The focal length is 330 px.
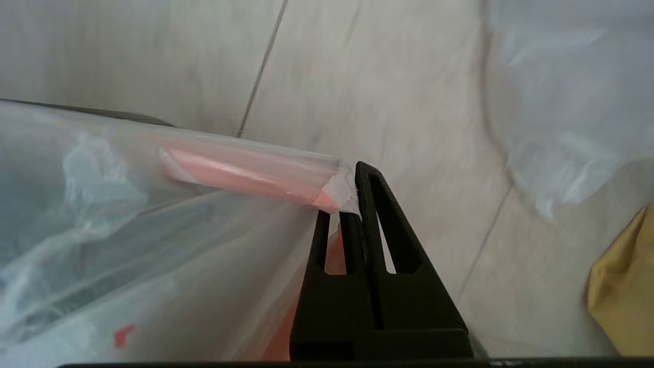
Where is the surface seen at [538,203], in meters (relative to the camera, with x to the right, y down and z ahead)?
(0.238, 0.022, 0.364)

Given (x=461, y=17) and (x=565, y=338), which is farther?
(x=565, y=338)

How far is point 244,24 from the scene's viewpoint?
0.303 meters

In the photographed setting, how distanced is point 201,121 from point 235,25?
0.094 m

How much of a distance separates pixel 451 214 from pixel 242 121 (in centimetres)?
25.0

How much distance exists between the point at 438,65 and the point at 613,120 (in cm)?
15.3

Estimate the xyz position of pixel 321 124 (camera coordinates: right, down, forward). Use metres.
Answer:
(-0.006, -0.061, 0.332)

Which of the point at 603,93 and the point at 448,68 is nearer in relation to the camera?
the point at 603,93

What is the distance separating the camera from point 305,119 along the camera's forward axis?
329 millimetres

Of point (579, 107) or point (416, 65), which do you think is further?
point (416, 65)

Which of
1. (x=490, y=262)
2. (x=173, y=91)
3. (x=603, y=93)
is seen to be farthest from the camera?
(x=490, y=262)

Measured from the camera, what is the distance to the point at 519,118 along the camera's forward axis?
0.304 metres

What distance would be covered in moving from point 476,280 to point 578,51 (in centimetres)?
26.6

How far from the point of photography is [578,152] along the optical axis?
28.5 centimetres

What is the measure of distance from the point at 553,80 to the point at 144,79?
0.361 metres

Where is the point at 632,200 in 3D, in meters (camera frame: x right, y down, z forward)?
(0.375, 0.019, 0.394)

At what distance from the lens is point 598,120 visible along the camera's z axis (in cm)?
25.7

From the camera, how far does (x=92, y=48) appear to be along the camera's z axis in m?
0.293

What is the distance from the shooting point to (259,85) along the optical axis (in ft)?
1.037

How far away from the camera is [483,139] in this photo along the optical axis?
1.164 ft

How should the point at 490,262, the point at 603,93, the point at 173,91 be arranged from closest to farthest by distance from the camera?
1. the point at 603,93
2. the point at 173,91
3. the point at 490,262

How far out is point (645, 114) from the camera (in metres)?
0.230

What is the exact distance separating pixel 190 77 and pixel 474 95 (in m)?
0.285
